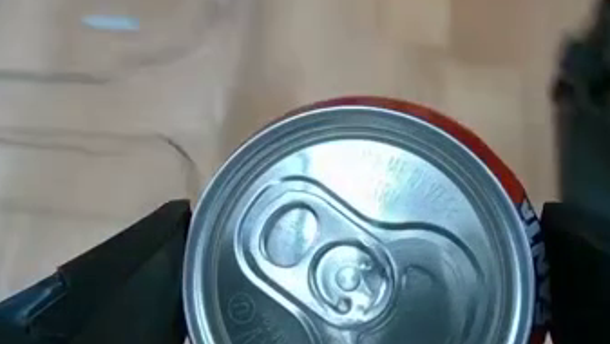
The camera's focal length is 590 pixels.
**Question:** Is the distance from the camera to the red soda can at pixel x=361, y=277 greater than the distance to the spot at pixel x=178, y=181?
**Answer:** No

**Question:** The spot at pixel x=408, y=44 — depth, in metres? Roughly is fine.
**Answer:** Close to 0.40 m.

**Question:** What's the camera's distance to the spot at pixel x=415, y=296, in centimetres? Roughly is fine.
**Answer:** Looks like 9 cm.

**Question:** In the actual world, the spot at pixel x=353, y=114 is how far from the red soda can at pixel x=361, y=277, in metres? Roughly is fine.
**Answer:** The distance is about 0.03 m.

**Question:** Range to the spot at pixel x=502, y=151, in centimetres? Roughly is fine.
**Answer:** It's roughly 36 cm from the lens.

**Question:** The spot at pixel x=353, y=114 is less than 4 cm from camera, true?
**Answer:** No

